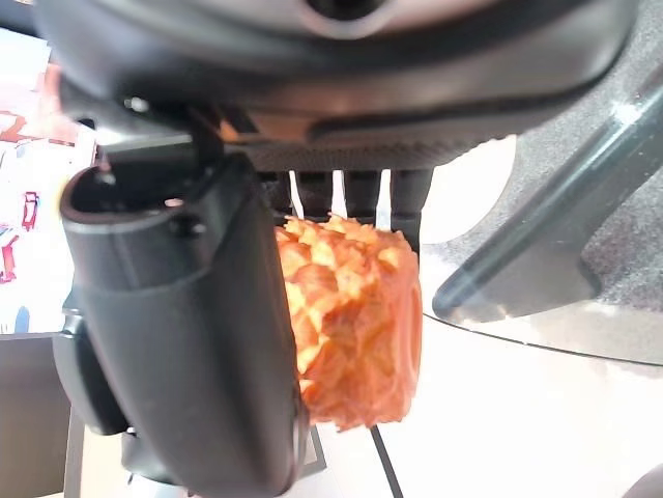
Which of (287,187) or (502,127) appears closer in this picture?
(502,127)

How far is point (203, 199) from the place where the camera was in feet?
0.15

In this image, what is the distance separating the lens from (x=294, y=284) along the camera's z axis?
0.10 m

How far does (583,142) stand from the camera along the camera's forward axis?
250 millimetres

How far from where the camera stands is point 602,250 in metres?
0.25

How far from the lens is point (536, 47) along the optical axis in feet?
0.14

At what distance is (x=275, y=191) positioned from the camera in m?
0.13

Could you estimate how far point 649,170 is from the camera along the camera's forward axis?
8.77 inches

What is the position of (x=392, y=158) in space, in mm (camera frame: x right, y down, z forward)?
(15, -24, 74)

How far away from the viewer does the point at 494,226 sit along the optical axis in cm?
30.3

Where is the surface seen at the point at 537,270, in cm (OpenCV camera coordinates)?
(19.3, 1.0, 28.9)

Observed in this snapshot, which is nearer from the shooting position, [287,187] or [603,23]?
[603,23]

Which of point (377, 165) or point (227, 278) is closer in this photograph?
point (227, 278)

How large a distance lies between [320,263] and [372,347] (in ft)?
0.11

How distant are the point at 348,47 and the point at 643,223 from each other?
0.30m

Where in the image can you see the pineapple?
(357, 312)

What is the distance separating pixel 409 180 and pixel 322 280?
1.99 inches
